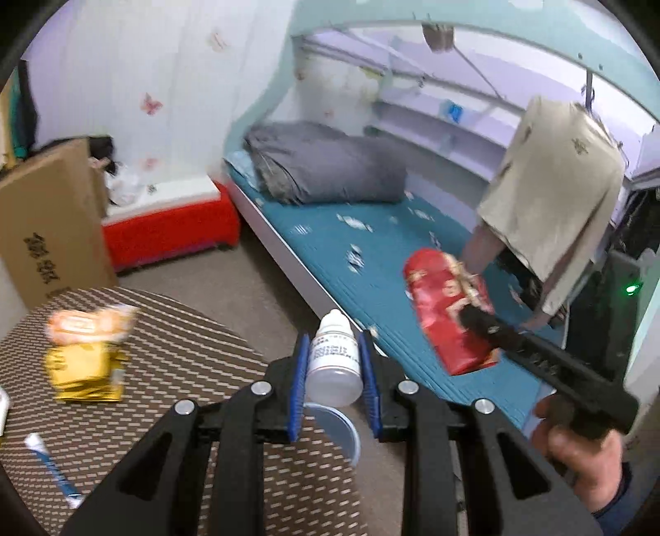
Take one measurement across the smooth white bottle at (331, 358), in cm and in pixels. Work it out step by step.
Physical size ≈ 2.1 cm
Edge pixels: (309, 355), (359, 362)
Size in the image = √((359 - 309)² + (362 - 355)²) = 50 px
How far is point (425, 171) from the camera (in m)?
1.624
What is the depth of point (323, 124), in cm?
162.2
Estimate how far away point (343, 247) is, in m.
0.989
